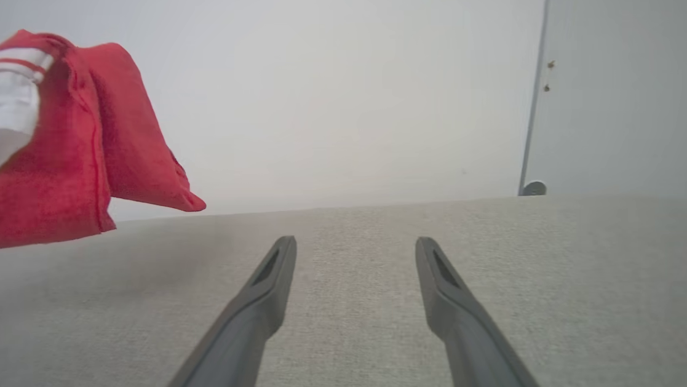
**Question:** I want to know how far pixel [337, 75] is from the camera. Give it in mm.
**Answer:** ~500 mm

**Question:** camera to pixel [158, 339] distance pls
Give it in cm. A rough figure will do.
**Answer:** ~24 cm

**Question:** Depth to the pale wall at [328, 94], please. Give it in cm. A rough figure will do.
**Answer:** ~52 cm

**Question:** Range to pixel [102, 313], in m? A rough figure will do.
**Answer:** ~0.28 m

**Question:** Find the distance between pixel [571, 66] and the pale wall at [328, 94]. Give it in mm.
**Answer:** ~396 mm

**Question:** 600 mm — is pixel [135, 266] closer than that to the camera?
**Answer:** yes

